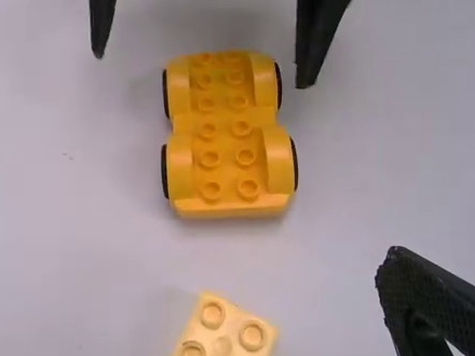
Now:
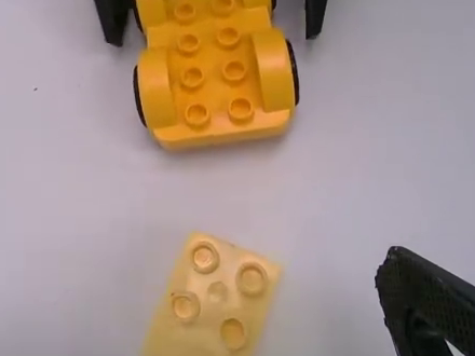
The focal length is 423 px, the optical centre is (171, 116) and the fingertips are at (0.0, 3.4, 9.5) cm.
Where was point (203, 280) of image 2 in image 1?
[210, 334]
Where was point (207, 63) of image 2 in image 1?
[223, 148]
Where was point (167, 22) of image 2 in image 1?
[192, 111]
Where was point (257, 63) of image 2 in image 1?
[265, 152]
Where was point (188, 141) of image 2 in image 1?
[203, 213]
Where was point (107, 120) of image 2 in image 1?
[130, 188]
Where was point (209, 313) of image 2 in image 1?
out of view
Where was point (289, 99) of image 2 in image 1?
[290, 185]
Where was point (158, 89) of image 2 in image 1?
[182, 166]
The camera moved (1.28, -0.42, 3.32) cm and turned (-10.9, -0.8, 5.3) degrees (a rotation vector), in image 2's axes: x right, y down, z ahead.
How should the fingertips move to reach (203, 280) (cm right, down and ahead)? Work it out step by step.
Match in image 1: (210, 334)
Lens distortion: small
Without the rotation = (210, 334) rotated by (10.9, 0.8, -5.3) degrees = (228, 236)
Disparity in y = 236 - 280 = -44 px
Pixels from centre = 236 - 116 = 120 px
Depth = (focal length * move down - pixels from centre * move ahead) / disparity = (423 * (-0.42) - 120 * 3.32) / (-44) = (-177.66 - 398.4) / (-44) = -576.06 / (-44) = 13.1 cm
Right of the camera = (x - centre x) * depth / focal length = (203 - 171) * 13.1 / 423 = 1.0 cm
Down from the camera = (y - centre y) * depth / focal length = (280 - 116) * 13.1 / 423 = 5.1 cm
Offset = (right, down, depth) - fingertips = (1.0, 5.1, 13.1) - (0.0, 3.4, 9.5) = (1.0, 1.7, 3.6) cm
Would the fingertips close on that exact spot? no
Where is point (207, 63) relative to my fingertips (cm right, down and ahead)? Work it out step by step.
Match in image 1: (223, 148)
Lens distortion: small
Without the rotation = (223, 148) rotated by (10.9, 0.8, -5.3) degrees = (228, 62)
Disparity in x = 228 - 207 = 21 px
Pixels from centre = 228 - 171 = 57 px
Depth = (focal length * move right - pixels from centre * move ahead) / disparity = (423 * 1.28 - 57 * 3.32) / 21 = (541.44 - 189.24) / 21 = 352.2 / 21 = 16.8 cm
Right of the camera = (x - centre x) * depth / focal length = (207 - 171) * 16.8 / 423 = 1.4 cm
Down from the camera = (y - centre y) * depth / focal length = (63 - 116) * 16.8 / 423 = -2.1 cm
Offset = (right, down, depth) - fingertips = (1.4, -2.1, 16.8) - (0.0, 3.4, 9.5) = (1.4, -5.5, 7.3) cm
Would the fingertips close on that exact spot? no
